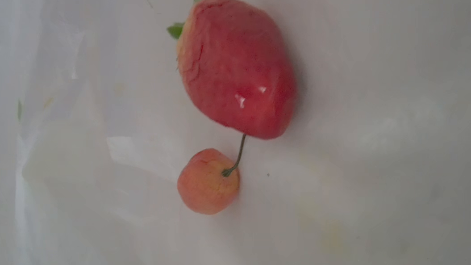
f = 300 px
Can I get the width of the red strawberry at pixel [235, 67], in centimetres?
5.9 centimetres
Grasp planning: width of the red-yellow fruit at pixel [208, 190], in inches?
1.4 inches
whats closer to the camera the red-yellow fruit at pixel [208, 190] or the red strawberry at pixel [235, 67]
The red strawberry
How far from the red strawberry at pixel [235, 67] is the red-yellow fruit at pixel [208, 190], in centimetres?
7.7 centimetres
